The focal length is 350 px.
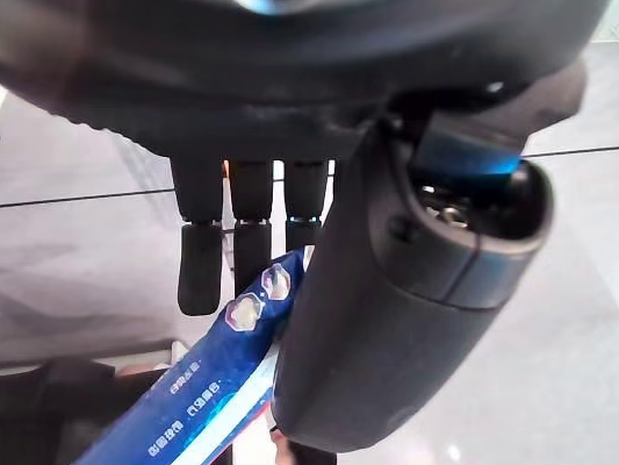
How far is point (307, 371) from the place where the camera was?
0.068 m

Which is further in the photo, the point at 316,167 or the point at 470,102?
the point at 316,167

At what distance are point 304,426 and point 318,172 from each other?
9.3cm

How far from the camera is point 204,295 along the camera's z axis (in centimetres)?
14.0

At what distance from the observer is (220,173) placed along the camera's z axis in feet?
0.433

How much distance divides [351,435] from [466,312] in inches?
1.56

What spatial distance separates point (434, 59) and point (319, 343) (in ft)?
0.155

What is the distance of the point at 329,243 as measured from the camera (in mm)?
61

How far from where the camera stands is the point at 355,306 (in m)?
0.056

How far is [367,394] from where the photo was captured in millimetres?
64

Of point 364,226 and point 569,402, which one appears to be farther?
point 569,402

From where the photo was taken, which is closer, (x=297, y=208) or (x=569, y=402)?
(x=297, y=208)

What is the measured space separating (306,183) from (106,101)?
3.79 inches

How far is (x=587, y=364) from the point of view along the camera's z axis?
1.084 metres

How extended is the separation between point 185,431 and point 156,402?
0.037 ft

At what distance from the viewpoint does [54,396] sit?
51.7 cm

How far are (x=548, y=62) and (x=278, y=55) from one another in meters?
0.034

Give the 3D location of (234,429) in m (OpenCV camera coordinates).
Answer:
(-0.021, 0.054, 0.091)

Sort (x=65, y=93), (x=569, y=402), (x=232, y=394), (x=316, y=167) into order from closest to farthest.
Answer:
(x=65, y=93)
(x=232, y=394)
(x=316, y=167)
(x=569, y=402)

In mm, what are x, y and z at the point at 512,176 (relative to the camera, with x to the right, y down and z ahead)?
(31, -9, 57)

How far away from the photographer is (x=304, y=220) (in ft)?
0.498

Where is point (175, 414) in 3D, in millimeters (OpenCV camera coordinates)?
(-35, 47, 87)

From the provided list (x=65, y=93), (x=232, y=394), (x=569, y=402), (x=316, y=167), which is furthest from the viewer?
(x=569, y=402)
